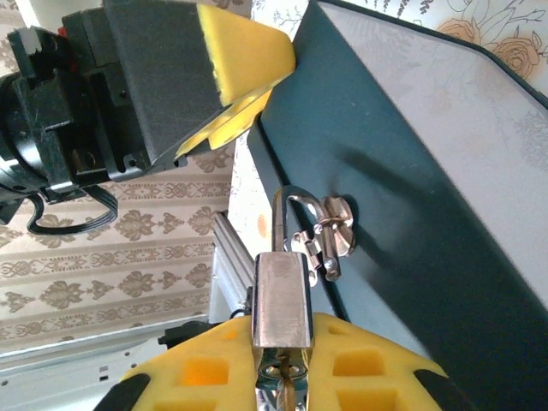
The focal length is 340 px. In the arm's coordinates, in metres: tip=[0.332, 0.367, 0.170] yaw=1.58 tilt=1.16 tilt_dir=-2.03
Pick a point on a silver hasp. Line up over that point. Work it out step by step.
Silver hasp: at (343, 240)
Where the gripper would land: (362, 315)
Gap right in the image ≈ -0.004 m
Gap up in the image ≈ 0.024 m
Image right, in the arm's axes = (cos(yaw), sin(yaw)) = (cos(1.58), sin(1.58)) = (-0.009, 1.000)
Image up, in the arm's axes = (-sin(yaw), cos(yaw)) = (-1.000, -0.009)
Move = gap right · image right + gap up · image up = -0.004 · (-0.009, 1.000) + 0.024 · (-1.000, -0.009) = (-0.024, -0.004) m
New position = tip + move = (0.332, 0.367) + (-0.024, -0.004) = (0.308, 0.363) m
Distance to move = √((-0.024)² + (-0.004)²) = 0.024 m
Lined up already (within 0.02 m)? 0.024 ≥ 0.02, so no
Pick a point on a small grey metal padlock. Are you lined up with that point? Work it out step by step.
Small grey metal padlock: at (281, 295)
Where the gripper would land: (362, 315)
Gap right in the image ≈ 0.012 m, after correcting for the viewing angle (in raw pixels, the point is left of the landing spot)
Gap up in the image ≈ 0.014 m
Image right, in the arm's axes = (cos(yaw), sin(yaw)) = (cos(1.58), sin(1.58)) = (-0.009, 1.000)
Image up, in the arm's axes = (-sin(yaw), cos(yaw)) = (-1.000, -0.009)
Move = gap right · image right + gap up · image up = 0.012 · (-0.009, 1.000) + 0.014 · (-1.000, -0.009) = (-0.014, 0.012) m
New position = tip + move = (0.332, 0.367) + (-0.014, 0.012) = (0.318, 0.379) m
Distance to move = √((-0.014)² + 0.012²) = 0.018 m
Lined up (within 0.02 m)? 0.018 < 0.02, so yes
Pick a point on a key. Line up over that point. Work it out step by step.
Key: at (285, 396)
Where the gripper would land: (362, 315)
Gap right in the image ≈ 0.017 m, after correcting for the viewing angle (in raw pixels, the point is left of the landing spot)
Gap up in the image ≈ -0.007 m
Image right, in the arm's axes = (cos(yaw), sin(yaw)) = (cos(1.58), sin(1.58)) = (-0.009, 1.000)
Image up, in the arm's axes = (-sin(yaw), cos(yaw)) = (-1.000, -0.009)
Move = gap right · image right + gap up · image up = 0.017 · (-0.009, 1.000) + (-0.007) · (-1.000, -0.009) = (0.007, 0.017) m
New position = tip + move = (0.332, 0.367) + (0.007, 0.017) = (0.339, 0.384) m
Distance to move = √(0.007² + 0.017²) = 0.018 m
Lined up already (within 0.02 m)? 0.018 < 0.02, so yes
